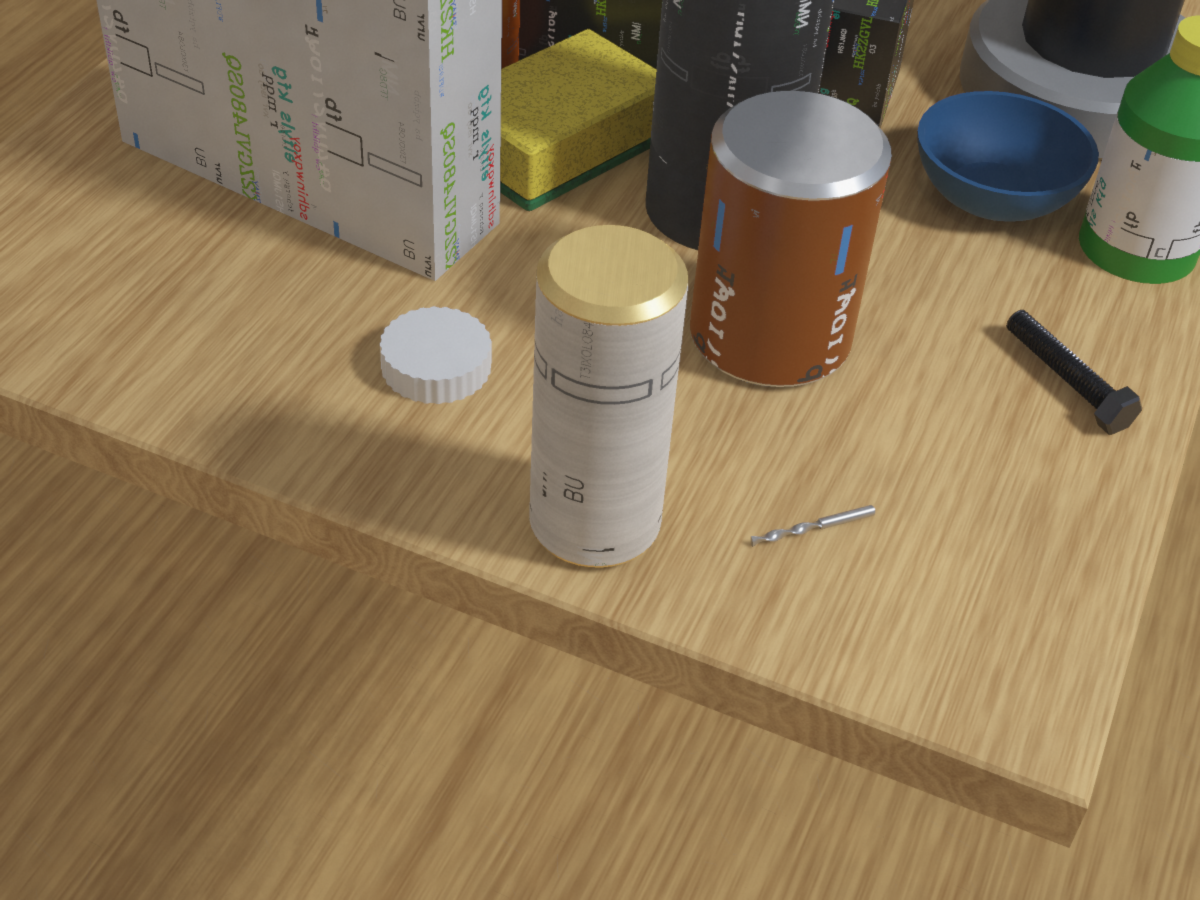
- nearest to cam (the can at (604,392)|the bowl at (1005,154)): can
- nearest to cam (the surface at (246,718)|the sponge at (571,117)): sponge at (571,117)
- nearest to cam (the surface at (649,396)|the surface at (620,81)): surface at (649,396)
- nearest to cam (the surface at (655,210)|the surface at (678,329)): surface at (678,329)
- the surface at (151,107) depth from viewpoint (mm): 812
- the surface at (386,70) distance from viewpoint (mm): 710
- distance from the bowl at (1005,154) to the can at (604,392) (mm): 368
